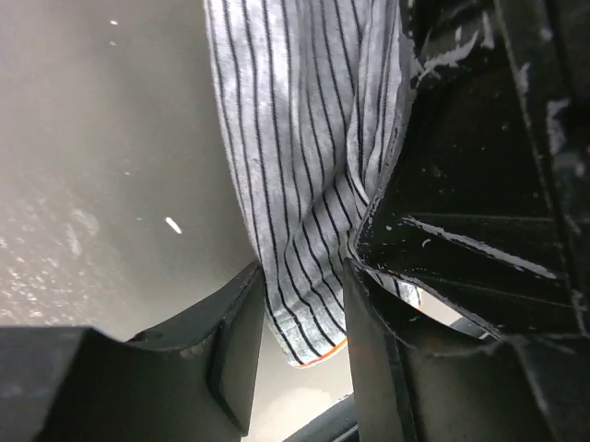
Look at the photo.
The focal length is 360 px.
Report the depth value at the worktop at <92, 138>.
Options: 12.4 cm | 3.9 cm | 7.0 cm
12.4 cm
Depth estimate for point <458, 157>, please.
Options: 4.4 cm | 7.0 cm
7.0 cm
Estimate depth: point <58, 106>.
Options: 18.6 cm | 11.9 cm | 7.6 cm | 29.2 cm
11.9 cm
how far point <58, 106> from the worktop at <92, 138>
1.4 cm
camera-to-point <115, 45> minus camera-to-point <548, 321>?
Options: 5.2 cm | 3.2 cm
5.2 cm
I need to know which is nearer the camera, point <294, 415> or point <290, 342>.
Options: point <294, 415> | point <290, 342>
point <290, 342>
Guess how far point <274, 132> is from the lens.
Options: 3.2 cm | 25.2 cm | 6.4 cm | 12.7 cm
12.7 cm
